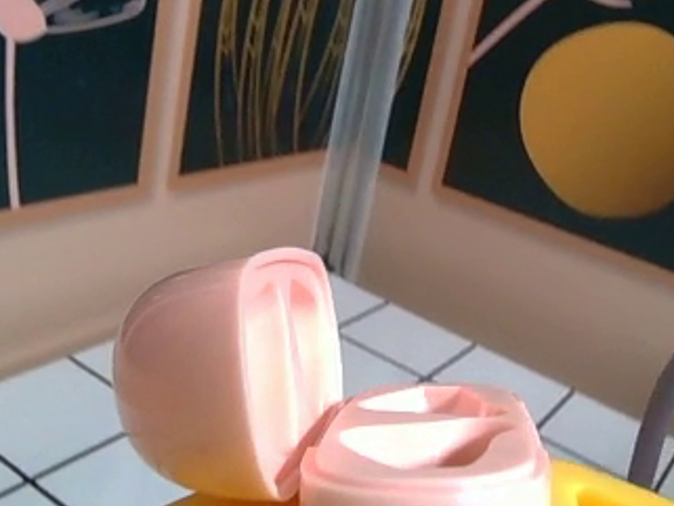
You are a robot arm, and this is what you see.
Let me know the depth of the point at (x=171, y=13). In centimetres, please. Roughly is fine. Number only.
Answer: 64
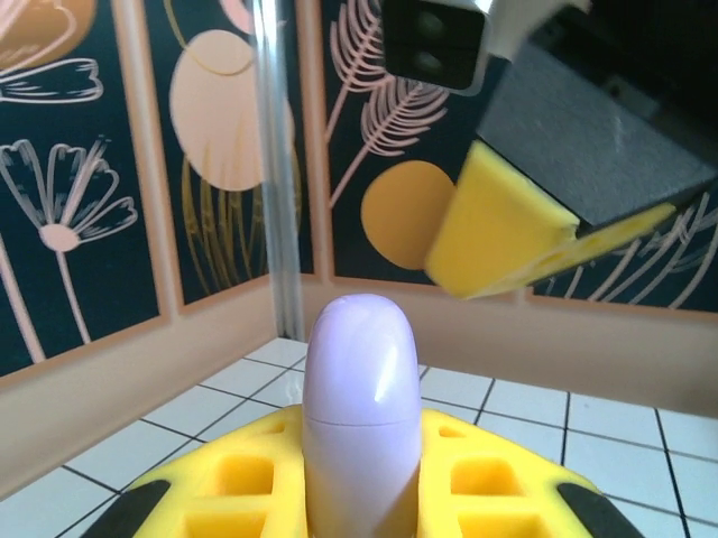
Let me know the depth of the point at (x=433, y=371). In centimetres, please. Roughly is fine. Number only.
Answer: 68
